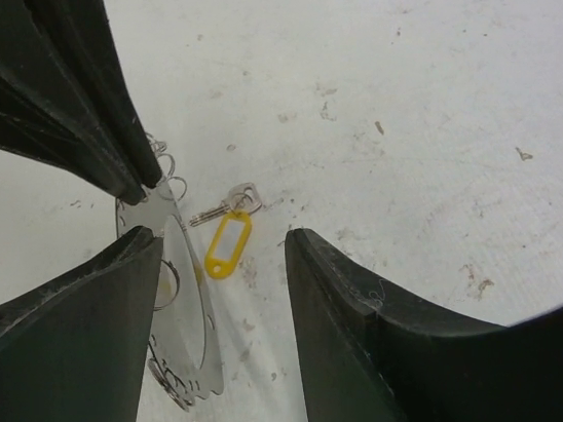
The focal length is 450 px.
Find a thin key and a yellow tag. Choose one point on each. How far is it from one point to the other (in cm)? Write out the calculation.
Thin key: pixel (244, 199), depth ≈ 31.8 cm
Yellow tag: pixel (234, 230), depth ≈ 30.5 cm
Gap in the image plane ≈ 2.2 cm
Depth gap = 31.8 - 30.5 = 1.3 cm
Straight-line distance = sqrt(gap in the image plane^2 + depth gap^2) = sqrt(2.2^2 + 1.3^2) = 2.6 cm
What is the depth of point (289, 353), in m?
0.26
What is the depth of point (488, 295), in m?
0.25
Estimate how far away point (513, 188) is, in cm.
27.6
